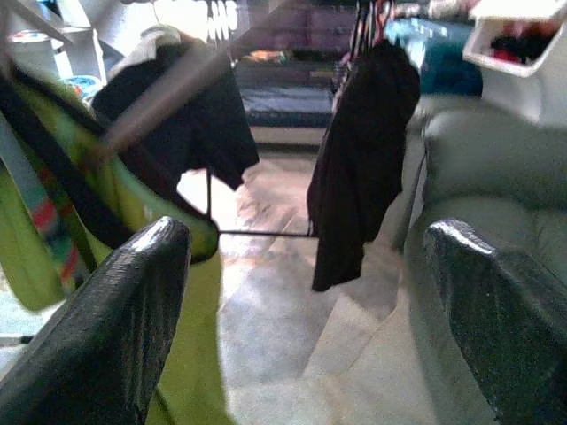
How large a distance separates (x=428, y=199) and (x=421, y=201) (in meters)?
0.034

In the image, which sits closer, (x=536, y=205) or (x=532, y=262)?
(x=532, y=262)

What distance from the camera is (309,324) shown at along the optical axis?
0.993 meters

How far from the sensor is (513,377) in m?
0.068

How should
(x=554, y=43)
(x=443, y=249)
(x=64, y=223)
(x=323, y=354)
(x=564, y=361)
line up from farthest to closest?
(x=323, y=354), (x=554, y=43), (x=64, y=223), (x=443, y=249), (x=564, y=361)

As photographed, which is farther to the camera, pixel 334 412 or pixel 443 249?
pixel 334 412

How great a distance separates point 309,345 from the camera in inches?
37.05

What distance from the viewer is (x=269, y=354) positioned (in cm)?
92.2

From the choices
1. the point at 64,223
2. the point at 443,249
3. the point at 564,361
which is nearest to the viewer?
the point at 564,361

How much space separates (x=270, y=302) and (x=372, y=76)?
2.291ft

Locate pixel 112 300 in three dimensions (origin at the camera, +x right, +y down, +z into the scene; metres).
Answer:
(-0.030, 0.016, 0.062)

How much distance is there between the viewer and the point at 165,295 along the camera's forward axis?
0.262 ft

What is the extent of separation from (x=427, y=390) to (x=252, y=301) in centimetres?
50.9

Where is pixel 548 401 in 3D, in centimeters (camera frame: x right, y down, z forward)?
(4.5, 3.3, 6.1)

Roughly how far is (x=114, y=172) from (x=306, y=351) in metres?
0.810

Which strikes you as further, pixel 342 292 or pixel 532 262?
pixel 342 292

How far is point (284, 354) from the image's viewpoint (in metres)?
0.921

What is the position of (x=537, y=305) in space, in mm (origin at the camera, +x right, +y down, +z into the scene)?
(45, 17, 63)

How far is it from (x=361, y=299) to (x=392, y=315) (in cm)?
9.8

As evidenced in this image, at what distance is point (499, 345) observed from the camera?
0.236ft

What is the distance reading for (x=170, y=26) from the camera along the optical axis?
0.647m

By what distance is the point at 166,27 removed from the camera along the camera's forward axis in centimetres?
64.4

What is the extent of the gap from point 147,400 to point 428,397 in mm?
919
